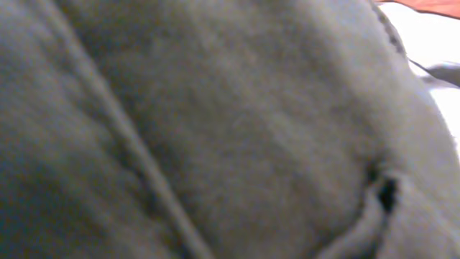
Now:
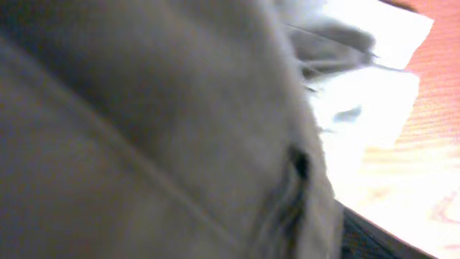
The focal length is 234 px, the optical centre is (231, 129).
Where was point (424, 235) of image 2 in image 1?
out of view
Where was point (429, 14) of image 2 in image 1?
out of view
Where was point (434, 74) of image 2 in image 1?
out of view
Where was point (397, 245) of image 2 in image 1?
on the gripper
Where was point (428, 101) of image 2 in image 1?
out of view
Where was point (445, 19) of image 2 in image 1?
out of view
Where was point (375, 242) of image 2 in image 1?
on the gripper
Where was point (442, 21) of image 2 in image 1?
out of view
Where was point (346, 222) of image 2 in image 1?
on the gripper
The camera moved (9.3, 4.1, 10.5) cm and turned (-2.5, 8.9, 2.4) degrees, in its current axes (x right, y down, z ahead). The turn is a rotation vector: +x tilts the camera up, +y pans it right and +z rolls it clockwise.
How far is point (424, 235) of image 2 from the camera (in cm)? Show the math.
In image 1: out of view, so can't triangulate
Estimated depth: about 21.5 cm
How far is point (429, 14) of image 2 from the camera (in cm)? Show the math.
In image 1: out of view, so can't triangulate
Estimated depth: about 17.2 cm
